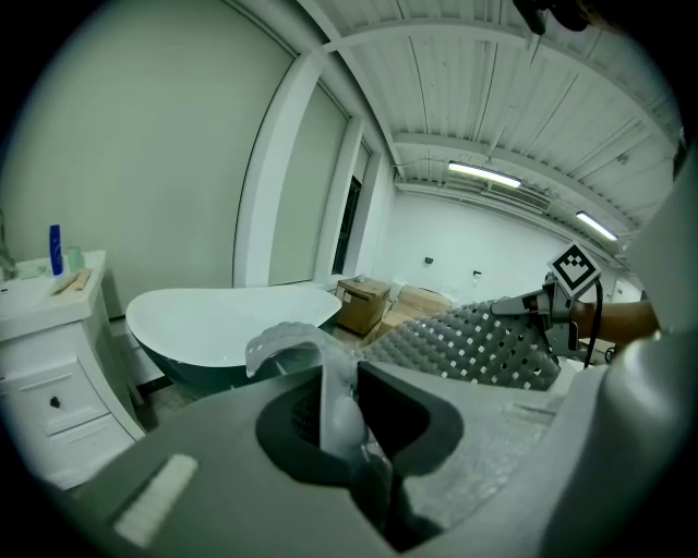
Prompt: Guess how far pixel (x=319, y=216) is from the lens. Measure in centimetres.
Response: 168 centimeters

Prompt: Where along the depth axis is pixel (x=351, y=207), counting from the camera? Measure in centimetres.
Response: 229 centimeters

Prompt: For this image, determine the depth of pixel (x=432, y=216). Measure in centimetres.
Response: 287 centimeters

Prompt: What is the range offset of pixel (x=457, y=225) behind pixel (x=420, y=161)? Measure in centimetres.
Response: 41 centimeters

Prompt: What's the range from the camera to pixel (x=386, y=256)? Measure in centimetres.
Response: 328 centimeters

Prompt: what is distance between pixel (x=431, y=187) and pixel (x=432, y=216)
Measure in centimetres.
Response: 53 centimeters

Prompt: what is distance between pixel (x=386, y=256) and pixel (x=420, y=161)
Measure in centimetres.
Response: 186 centimeters

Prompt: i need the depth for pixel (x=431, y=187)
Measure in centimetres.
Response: 262 centimeters

